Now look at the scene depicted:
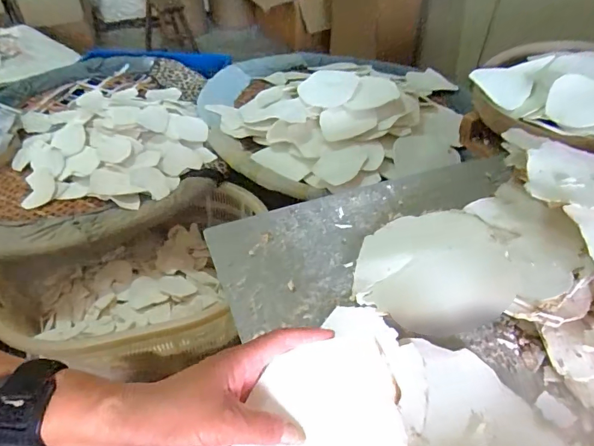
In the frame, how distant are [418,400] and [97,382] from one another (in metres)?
0.264

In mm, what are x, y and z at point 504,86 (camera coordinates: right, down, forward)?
(359, -237, 732)

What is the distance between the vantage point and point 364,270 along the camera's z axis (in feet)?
1.559

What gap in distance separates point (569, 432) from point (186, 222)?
0.985 metres

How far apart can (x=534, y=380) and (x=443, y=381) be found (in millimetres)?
89

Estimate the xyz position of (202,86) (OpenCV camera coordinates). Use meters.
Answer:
(-0.314, -0.455, 1.406)

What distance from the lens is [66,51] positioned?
75.47 inches

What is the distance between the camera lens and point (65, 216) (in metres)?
0.961

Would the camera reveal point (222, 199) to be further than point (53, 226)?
Yes

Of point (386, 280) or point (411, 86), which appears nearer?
point (386, 280)

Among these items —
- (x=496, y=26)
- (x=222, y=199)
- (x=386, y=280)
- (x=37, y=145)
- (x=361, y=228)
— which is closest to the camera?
(x=386, y=280)

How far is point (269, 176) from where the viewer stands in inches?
40.97

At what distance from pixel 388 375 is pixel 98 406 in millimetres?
203

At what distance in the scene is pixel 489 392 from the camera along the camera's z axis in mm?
383

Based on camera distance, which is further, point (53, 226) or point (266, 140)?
point (266, 140)

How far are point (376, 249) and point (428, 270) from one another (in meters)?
0.073

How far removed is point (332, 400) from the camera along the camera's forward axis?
314 millimetres

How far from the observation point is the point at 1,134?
120.6 cm

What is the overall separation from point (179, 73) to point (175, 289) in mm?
897

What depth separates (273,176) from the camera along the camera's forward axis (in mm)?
1038

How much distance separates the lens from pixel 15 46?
1940mm

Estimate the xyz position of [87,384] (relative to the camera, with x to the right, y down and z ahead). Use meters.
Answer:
(-0.133, 0.103, 0.268)

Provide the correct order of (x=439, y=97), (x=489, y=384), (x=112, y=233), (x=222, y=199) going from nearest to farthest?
(x=489, y=384)
(x=112, y=233)
(x=222, y=199)
(x=439, y=97)
